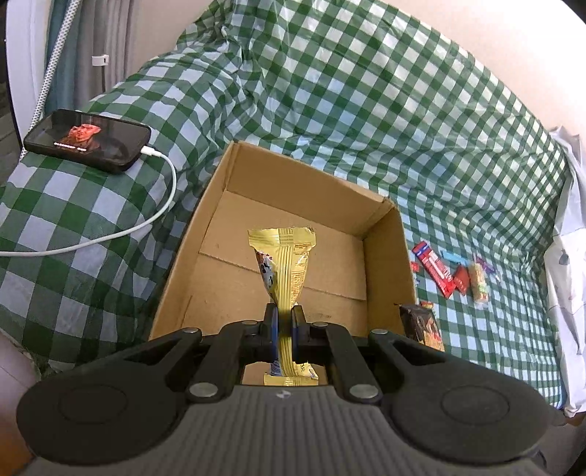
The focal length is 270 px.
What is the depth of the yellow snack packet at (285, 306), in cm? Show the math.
Actual size ≈ 8.4 cm
Endpoints: (281, 228), (289, 377)
Size in pixels = √((289 - 281)² + (377 - 228)²) = 149 px
Depth = focal length × actual size / size in pixels = 270 × 8.4 / 149 = 15.2 cm
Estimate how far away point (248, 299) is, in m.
0.350
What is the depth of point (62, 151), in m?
0.204
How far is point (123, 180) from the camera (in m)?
0.247
